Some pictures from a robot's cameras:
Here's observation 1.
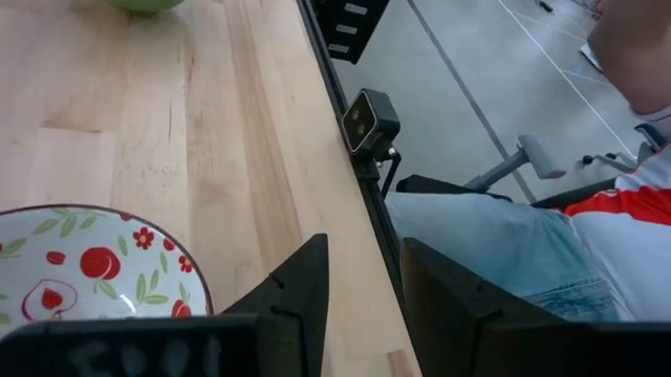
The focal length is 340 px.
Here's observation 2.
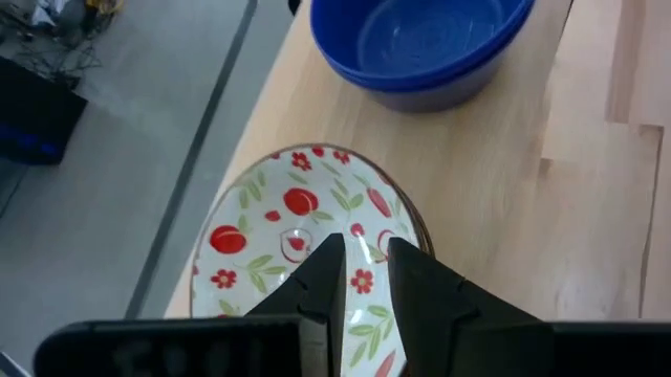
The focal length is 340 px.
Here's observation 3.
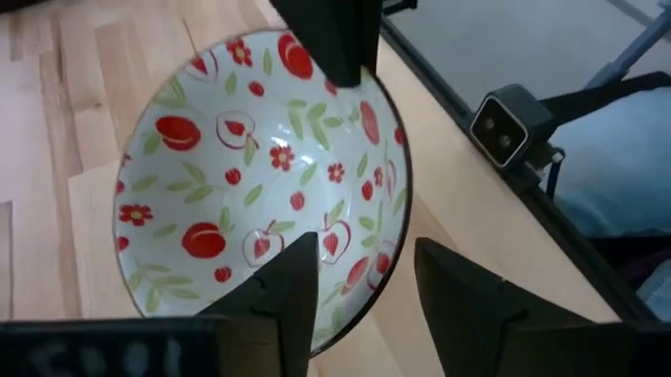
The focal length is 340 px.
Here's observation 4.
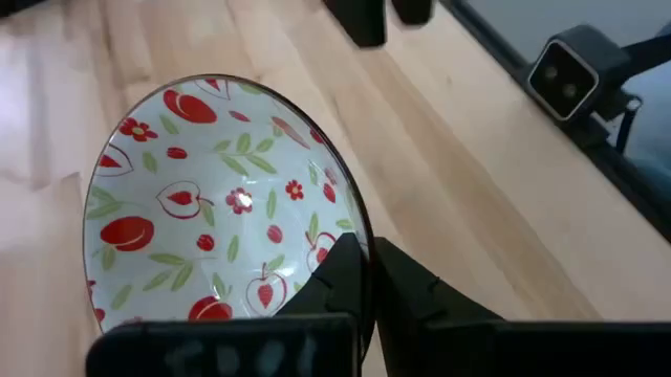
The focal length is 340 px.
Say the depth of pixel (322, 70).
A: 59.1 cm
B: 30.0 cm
B

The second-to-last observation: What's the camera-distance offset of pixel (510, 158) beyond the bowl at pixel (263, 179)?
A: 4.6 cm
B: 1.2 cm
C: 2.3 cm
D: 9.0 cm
D

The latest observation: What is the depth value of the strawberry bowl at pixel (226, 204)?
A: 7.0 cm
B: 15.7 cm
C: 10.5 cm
B

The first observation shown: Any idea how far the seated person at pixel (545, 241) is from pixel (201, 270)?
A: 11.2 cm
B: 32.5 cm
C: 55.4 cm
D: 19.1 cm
C

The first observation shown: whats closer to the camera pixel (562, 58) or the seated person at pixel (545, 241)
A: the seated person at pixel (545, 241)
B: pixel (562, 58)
A

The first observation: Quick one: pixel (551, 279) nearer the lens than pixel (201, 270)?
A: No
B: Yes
A

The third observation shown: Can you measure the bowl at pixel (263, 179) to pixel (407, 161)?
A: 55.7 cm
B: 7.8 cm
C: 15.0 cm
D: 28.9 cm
B

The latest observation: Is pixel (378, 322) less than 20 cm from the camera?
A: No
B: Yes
B

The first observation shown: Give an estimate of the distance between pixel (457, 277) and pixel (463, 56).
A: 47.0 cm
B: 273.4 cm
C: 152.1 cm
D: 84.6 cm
B

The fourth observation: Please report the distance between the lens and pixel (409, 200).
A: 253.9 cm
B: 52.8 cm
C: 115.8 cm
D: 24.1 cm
D

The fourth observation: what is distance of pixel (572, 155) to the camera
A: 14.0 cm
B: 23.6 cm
B

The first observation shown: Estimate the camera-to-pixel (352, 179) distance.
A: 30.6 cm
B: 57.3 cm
A

